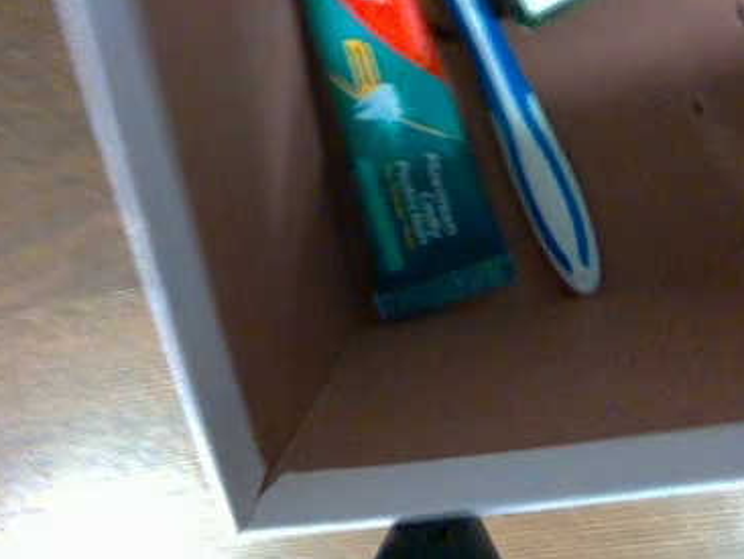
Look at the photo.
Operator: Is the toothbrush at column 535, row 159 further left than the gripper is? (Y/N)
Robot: N.
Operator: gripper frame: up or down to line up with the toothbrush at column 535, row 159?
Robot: Up.
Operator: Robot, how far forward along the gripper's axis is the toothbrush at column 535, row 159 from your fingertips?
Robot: Approx. 3.0 inches.
